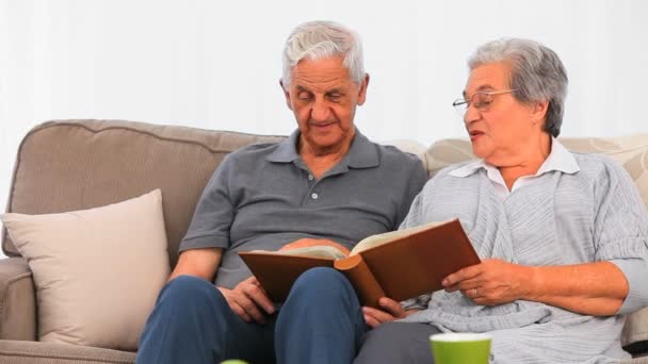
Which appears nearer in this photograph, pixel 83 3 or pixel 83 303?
pixel 83 303

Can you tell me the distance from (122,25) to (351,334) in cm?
234

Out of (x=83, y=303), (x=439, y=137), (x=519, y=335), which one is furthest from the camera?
(x=439, y=137)

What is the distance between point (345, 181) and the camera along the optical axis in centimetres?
263

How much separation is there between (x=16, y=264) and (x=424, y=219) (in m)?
1.07

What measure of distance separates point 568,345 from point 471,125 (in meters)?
0.60

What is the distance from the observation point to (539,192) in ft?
7.59

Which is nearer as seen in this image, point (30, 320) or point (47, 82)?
point (30, 320)

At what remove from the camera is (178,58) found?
3.90 meters

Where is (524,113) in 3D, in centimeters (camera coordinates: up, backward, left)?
(17, -241, -49)

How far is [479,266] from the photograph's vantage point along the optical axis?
82.0 inches

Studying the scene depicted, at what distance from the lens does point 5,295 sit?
93.7 inches

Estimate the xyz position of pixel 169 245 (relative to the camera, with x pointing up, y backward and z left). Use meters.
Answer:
(-0.18, -2.79, 0.43)

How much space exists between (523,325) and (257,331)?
0.60 meters

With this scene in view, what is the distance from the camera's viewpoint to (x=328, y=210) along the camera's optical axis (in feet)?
8.45

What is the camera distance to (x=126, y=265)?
2.58 meters

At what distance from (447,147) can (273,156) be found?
49 centimetres

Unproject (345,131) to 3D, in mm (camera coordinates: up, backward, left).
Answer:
(136, -2660, -59)

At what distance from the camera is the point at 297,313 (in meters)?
1.93

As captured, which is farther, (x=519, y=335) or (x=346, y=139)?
(x=346, y=139)

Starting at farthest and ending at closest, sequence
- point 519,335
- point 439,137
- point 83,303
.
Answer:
point 439,137, point 83,303, point 519,335

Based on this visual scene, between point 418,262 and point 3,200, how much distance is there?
2531mm

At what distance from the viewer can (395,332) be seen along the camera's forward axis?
2039 mm
